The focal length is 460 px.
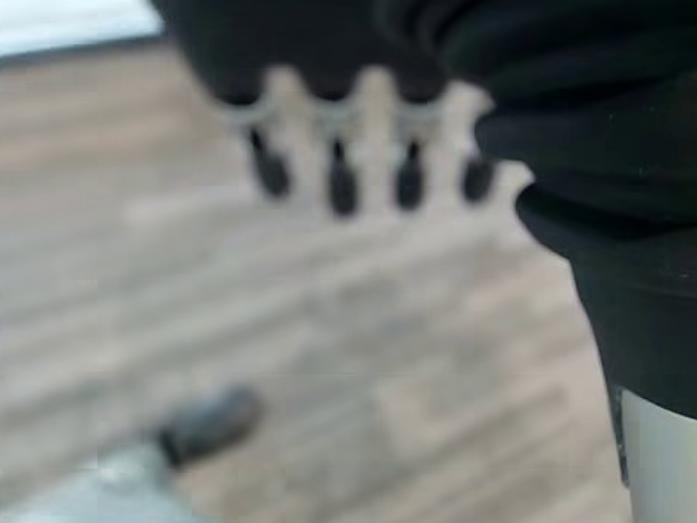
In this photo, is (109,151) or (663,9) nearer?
(663,9)

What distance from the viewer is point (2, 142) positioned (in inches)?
27.94

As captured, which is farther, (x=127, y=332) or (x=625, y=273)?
(x=127, y=332)

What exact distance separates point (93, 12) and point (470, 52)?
905 millimetres

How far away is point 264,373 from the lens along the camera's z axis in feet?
2.148

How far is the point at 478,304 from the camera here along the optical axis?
2.432 ft

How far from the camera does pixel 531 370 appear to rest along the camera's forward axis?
0.721 metres

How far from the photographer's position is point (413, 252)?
753 millimetres

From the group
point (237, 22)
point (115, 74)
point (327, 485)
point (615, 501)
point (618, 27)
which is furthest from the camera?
point (115, 74)

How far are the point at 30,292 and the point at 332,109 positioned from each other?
2.037 feet

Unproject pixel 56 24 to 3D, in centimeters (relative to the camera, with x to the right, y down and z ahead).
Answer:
(-44.7, -36.5, 77.6)

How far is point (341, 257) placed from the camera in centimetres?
73.0

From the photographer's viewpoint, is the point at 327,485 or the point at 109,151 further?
the point at 109,151

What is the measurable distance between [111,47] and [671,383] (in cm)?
89.9

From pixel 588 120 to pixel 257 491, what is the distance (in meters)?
0.645

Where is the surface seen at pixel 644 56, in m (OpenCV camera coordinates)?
(0.045, -0.031, 0.068)

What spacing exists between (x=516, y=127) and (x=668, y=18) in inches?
1.03

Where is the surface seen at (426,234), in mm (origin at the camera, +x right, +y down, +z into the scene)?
(132, -44, 767)

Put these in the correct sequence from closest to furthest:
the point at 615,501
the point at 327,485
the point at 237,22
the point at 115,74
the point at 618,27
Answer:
the point at 618,27 → the point at 237,22 → the point at 327,485 → the point at 615,501 → the point at 115,74

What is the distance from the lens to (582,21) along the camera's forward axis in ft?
0.198

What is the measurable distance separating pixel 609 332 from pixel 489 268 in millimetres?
706

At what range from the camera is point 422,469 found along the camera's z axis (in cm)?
64.4

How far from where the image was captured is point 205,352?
0.653 metres
